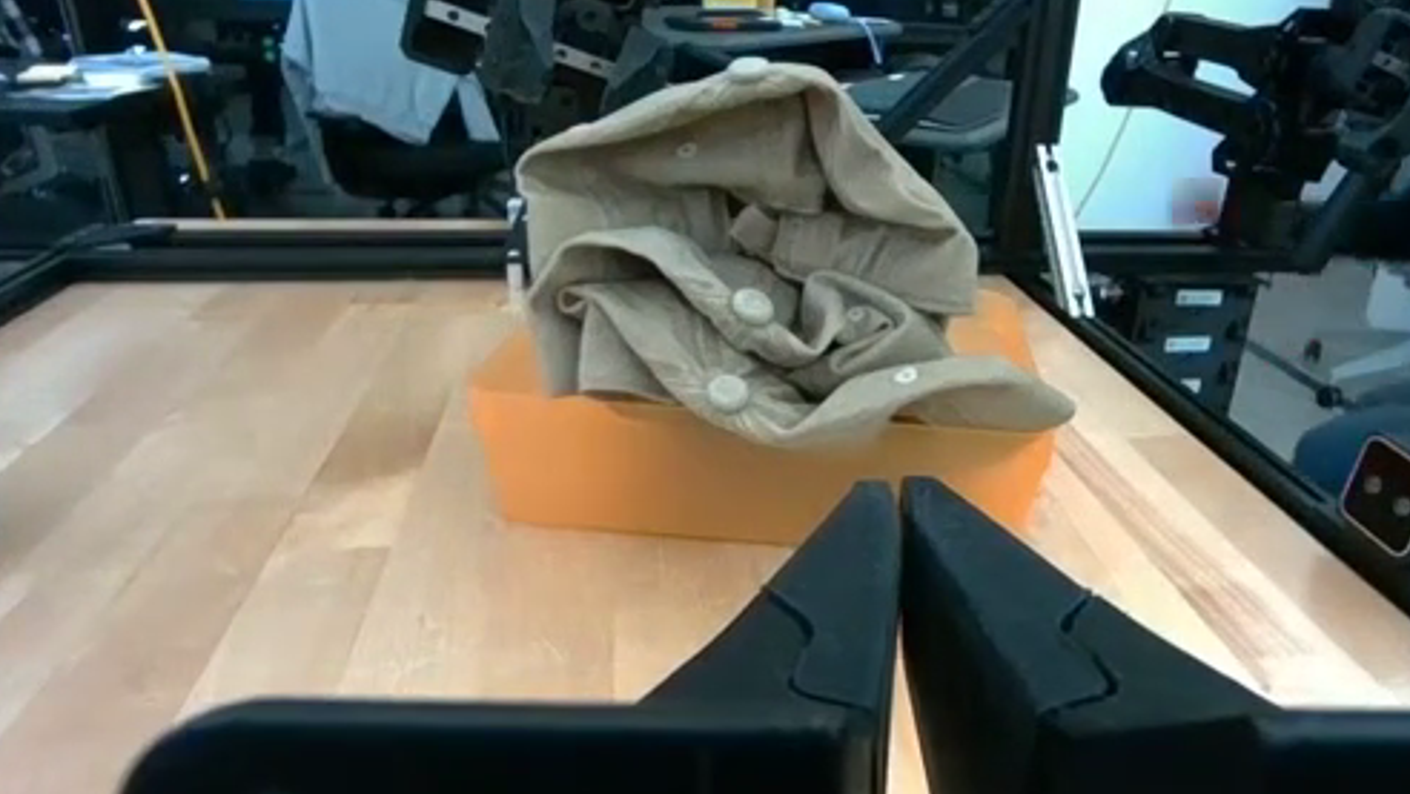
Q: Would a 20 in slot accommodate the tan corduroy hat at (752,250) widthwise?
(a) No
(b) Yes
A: b
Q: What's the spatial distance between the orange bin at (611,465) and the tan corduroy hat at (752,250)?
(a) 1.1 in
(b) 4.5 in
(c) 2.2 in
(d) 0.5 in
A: b
